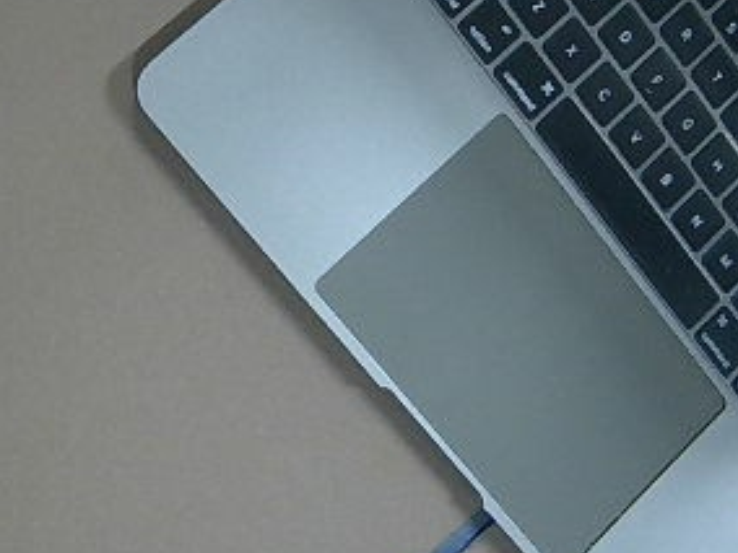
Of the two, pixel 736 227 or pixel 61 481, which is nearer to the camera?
pixel 61 481

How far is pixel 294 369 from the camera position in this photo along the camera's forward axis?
0.387 metres

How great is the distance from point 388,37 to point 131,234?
101mm

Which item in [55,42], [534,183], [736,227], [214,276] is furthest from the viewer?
[736,227]

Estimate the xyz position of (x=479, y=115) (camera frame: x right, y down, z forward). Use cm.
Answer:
(3.6, -5.3, 39.2)

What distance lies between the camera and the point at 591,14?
0.399 m

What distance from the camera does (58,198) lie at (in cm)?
35.5

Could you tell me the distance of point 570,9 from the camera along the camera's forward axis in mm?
397

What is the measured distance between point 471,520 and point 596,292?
8.8 centimetres

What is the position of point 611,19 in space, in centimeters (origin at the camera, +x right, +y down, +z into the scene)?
(8.2, -8.6, 40.2)

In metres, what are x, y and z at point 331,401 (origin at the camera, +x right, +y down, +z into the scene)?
(-0.012, 0.040, 0.393)

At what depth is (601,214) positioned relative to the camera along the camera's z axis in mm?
410

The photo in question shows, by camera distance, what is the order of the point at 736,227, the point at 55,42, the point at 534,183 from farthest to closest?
the point at 736,227 > the point at 534,183 > the point at 55,42

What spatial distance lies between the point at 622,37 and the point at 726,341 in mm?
115

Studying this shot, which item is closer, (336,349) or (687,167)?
(336,349)

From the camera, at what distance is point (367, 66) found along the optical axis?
0.378m

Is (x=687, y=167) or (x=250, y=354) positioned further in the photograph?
(x=687, y=167)

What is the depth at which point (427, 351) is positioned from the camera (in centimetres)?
39.7

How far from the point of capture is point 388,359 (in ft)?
1.287

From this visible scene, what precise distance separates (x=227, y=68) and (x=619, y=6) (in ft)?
0.449

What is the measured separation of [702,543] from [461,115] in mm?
179

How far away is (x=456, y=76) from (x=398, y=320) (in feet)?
0.266

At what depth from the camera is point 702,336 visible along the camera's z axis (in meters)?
0.429
